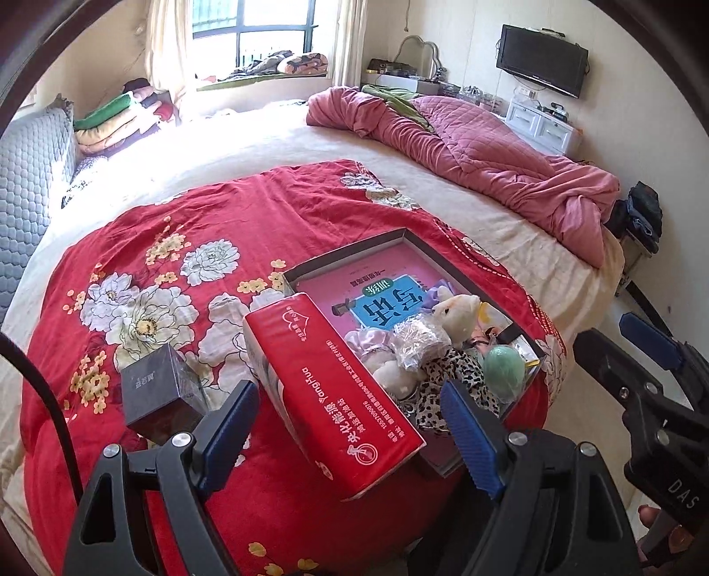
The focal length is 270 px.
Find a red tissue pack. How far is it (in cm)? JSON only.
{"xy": [328, 377], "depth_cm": 20.6}
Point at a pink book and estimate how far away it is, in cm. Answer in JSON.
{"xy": [390, 297], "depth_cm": 37.1}
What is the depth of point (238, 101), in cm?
195.1
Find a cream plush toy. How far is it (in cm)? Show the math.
Pixel: (457, 310)
Edge pixels: (447, 298), (473, 332)
Apparent span = sqrt((473 - 447)**2 + (332 - 298)**2) = 43 px
True span ~ 4.5 cm
Depth = focal length * true span / apparent span = 270 * 4.5 / 43 = 28.3 cm
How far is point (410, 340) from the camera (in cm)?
23.7
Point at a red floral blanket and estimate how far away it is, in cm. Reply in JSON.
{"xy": [177, 248], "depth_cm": 41.6}
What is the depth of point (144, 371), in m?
0.21
